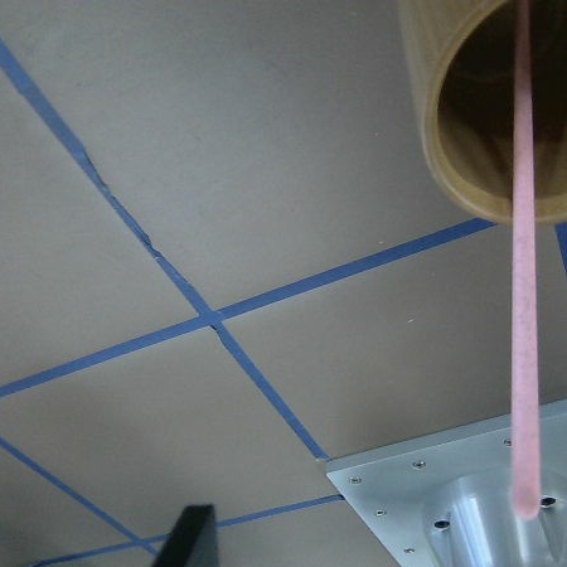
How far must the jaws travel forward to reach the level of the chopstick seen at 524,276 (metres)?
About 0.024 metres.

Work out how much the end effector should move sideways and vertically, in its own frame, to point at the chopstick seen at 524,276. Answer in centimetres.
Right by 4.2 centimetres, then up by 6.3 centimetres.

